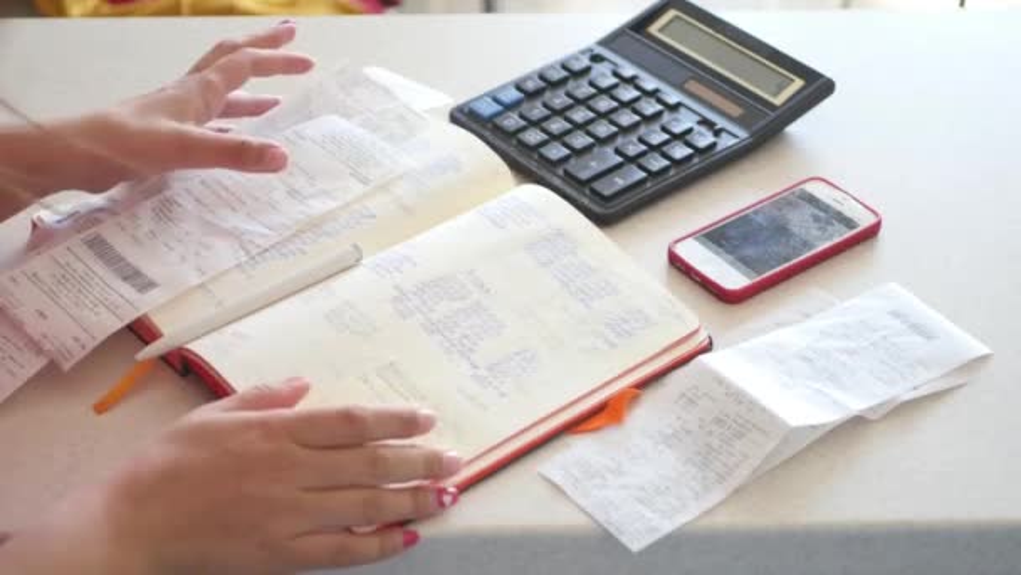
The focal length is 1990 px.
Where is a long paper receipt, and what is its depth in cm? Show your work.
Position in the image: (756, 409)
Edge pixels: (575, 500), (944, 318)
Apparent size = sqrt((944 - 575)**2 + (500 - 318)**2) = 411 px
Physical size ~ 16.7 cm
Depth = focal length * physical size / apparent size = 1990 * 16.7 / 411 = 80.9 cm
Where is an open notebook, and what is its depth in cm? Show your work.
Position in the image: (445, 311)
Edge pixels: (138, 321), (697, 321)
Apparent size = 697 - 138 = 559 px
Physical size ~ 23.5 cm
Depth = focal length * physical size / apparent size = 1990 * 23.5 / 559 = 83.7 cm
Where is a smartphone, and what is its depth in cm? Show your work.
Position in the image: (774, 239)
Edge pixels: (682, 271), (870, 207)
Apparent size = sqrt((870 - 682)**2 + (271 - 207)**2) = 199 px
Physical size ~ 8.8 cm
Depth = focal length * physical size / apparent size = 1990 * 8.8 / 199 = 88.0 cm
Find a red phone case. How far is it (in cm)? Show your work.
Position in the image: (778, 271)
Edge pixels: (684, 273), (882, 219)
Apparent size = sqrt((882 - 684)**2 + (273 - 219)**2) = 205 px
Physical size ~ 9.0 cm
Depth = focal length * physical size / apparent size = 1990 * 9.0 / 205 = 87.4 cm
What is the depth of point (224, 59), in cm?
94.9
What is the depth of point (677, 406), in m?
0.812
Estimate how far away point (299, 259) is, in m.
0.868
